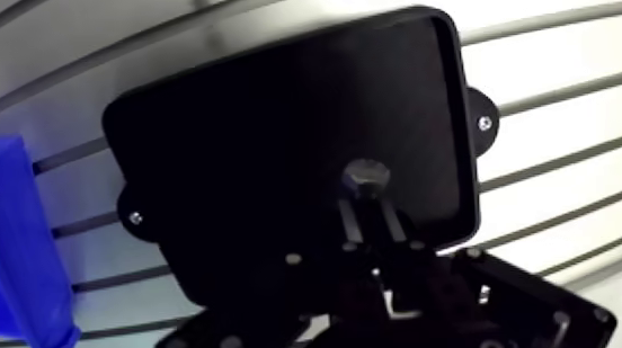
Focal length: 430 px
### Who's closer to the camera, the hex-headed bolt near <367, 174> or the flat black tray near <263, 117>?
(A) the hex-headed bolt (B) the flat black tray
A

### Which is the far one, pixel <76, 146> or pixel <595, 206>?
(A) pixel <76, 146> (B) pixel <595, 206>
B

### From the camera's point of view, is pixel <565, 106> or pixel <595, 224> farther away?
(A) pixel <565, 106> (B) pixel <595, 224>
B

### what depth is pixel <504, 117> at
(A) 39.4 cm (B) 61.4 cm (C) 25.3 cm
C

